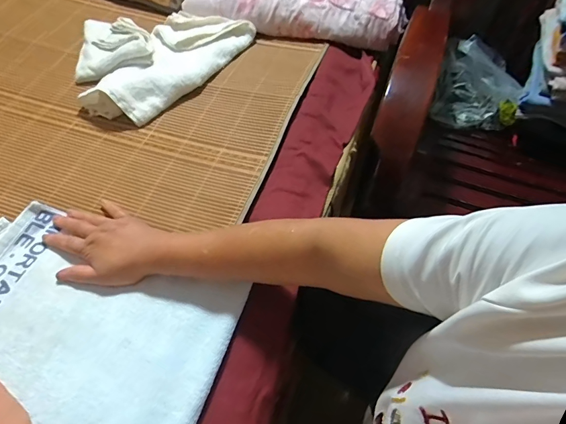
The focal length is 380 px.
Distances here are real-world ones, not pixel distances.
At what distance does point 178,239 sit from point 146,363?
146 mm

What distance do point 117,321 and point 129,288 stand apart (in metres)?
0.045

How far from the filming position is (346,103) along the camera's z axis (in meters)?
0.699

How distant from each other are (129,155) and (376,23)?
52.8 centimetres

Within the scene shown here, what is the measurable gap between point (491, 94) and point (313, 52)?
416 millimetres

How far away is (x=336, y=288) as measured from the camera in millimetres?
420

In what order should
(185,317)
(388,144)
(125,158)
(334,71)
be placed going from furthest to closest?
(334,71)
(125,158)
(388,144)
(185,317)

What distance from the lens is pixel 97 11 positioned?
2.889 ft

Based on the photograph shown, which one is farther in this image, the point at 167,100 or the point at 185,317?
the point at 167,100

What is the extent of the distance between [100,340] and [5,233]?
221 mm

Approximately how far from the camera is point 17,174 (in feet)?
2.054

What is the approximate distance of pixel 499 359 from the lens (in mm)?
252

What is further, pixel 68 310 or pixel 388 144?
pixel 388 144

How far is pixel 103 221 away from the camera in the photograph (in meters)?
0.547

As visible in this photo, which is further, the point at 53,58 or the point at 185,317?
the point at 53,58

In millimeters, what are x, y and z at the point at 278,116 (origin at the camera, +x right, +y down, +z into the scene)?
(-8, -164, 662)

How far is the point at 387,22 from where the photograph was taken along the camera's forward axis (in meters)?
0.750

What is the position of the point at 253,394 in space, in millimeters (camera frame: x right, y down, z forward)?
(-33, 208, 436)

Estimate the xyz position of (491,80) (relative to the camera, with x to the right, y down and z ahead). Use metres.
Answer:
(0.469, -0.296, 0.851)

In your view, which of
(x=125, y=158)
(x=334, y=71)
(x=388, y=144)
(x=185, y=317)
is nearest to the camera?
(x=185, y=317)

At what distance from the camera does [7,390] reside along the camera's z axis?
1.388 ft

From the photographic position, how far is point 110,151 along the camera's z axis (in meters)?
0.652

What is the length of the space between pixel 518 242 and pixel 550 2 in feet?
2.692
